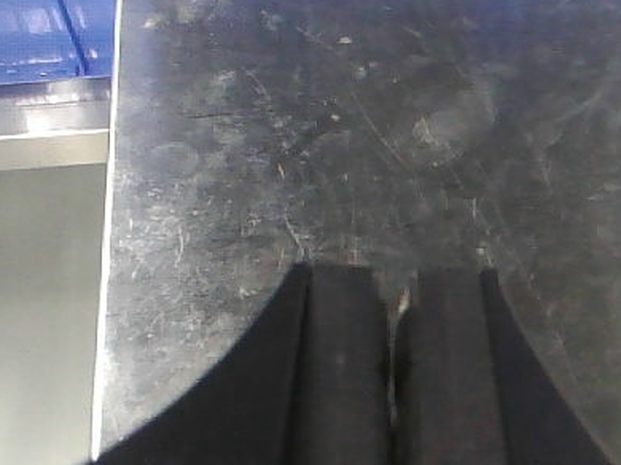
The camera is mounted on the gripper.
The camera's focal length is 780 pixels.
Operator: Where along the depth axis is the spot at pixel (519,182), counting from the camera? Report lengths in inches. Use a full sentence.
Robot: The spot at pixel (519,182) has a depth from the camera of 11.1 in.
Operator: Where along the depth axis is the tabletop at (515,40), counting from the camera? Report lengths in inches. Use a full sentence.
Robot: The tabletop at (515,40) has a depth from the camera of 12.4 in.
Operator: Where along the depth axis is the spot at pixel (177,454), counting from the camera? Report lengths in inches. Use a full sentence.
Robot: The spot at pixel (177,454) has a depth from the camera of 3.0 in.
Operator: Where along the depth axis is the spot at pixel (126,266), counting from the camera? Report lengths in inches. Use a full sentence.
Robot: The spot at pixel (126,266) has a depth from the camera of 10.5 in.
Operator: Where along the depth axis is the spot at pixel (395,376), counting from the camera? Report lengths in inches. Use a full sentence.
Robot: The spot at pixel (395,376) has a depth from the camera of 3.7 in.
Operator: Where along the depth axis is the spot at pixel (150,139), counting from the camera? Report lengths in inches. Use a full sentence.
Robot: The spot at pixel (150,139) has a depth from the camera of 11.5 in.
